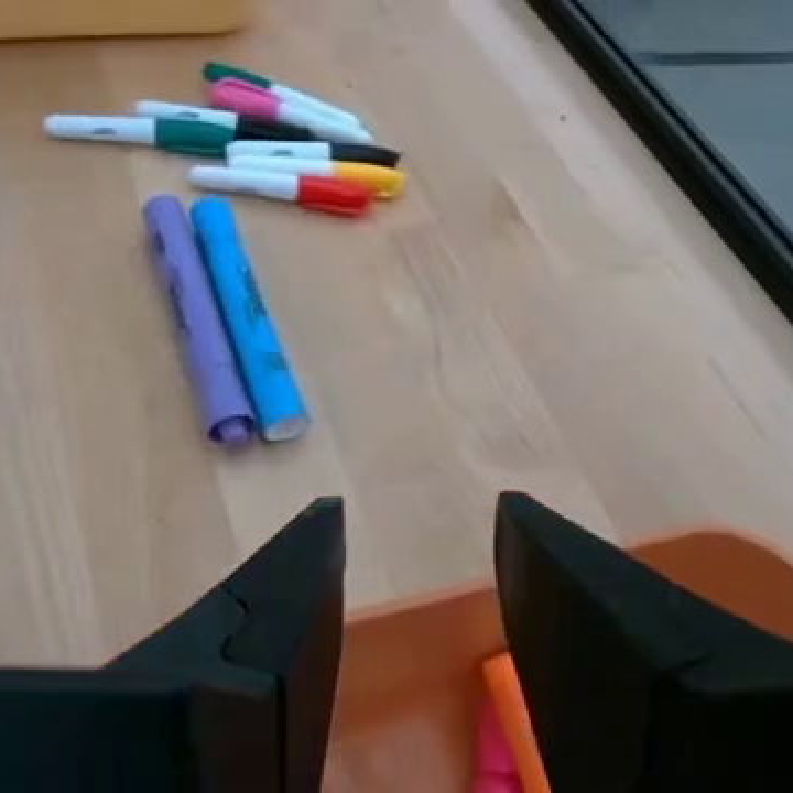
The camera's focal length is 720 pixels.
From the tips of the fingers, how far forward along the approach axis is the purple highlighter near <194, 320>? Answer in a sentence.
Answer:
Projected onto the approach axis, the distance from the fingertips to the purple highlighter near <194, 320> comes to 17.1cm.
Looking at the image, does the purple highlighter near <194, 320> sit to the right of the end effector? True or false?
Answer:
False.
